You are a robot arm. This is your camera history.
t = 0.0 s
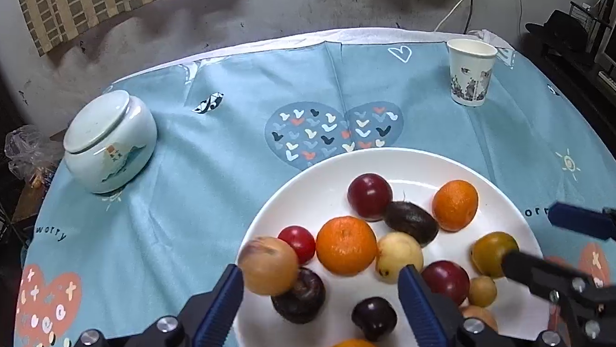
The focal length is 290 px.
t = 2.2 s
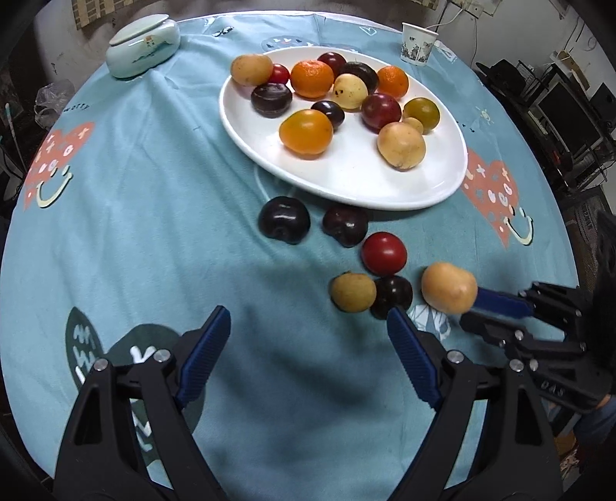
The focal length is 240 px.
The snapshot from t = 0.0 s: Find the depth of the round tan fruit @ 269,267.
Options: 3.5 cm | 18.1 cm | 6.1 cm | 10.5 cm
18.1 cm
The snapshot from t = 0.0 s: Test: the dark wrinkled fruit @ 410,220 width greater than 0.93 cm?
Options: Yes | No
Yes
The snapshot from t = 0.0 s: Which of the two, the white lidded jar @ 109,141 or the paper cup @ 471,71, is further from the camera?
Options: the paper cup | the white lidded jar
the paper cup
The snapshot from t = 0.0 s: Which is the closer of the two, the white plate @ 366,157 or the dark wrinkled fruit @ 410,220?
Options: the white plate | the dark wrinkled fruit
the dark wrinkled fruit
